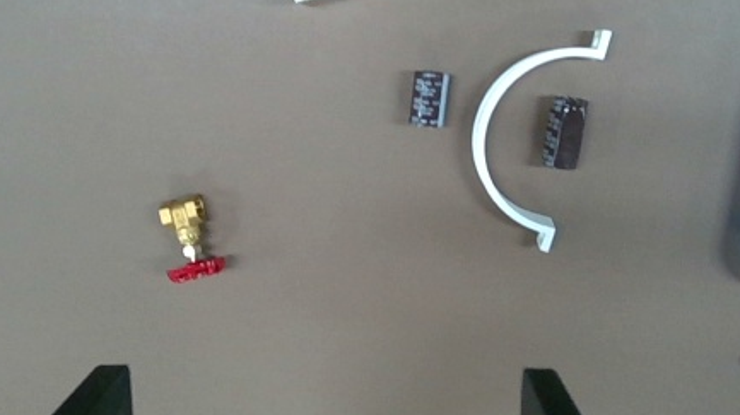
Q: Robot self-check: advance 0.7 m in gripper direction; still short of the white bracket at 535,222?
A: no
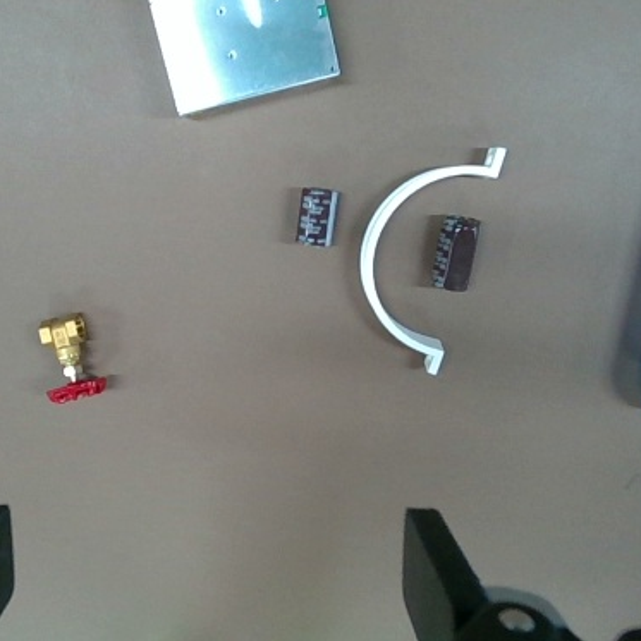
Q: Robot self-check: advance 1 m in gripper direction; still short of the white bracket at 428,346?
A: no
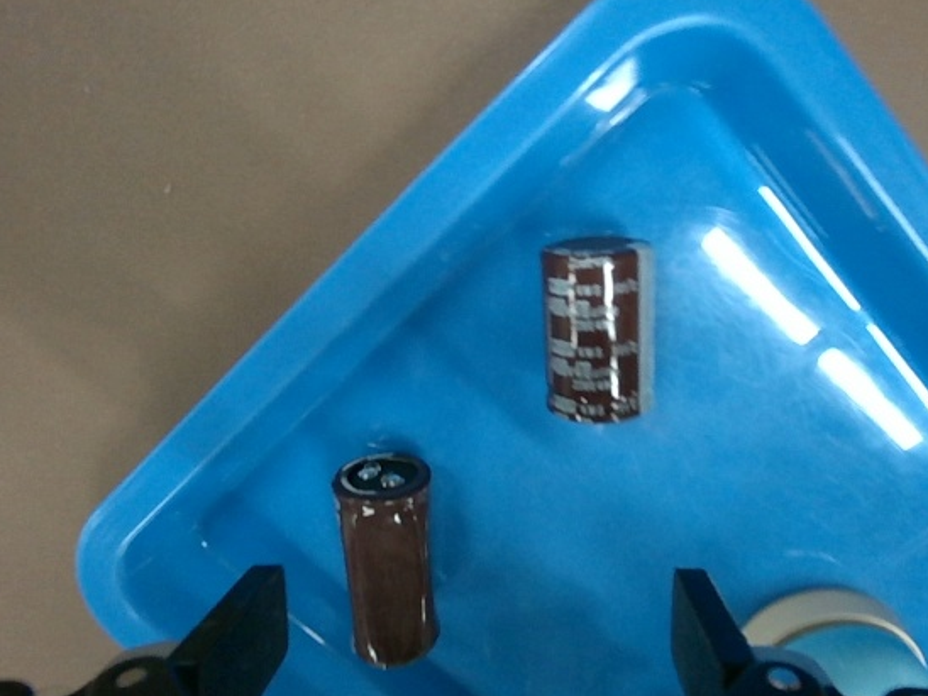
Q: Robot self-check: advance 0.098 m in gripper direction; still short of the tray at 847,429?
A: no
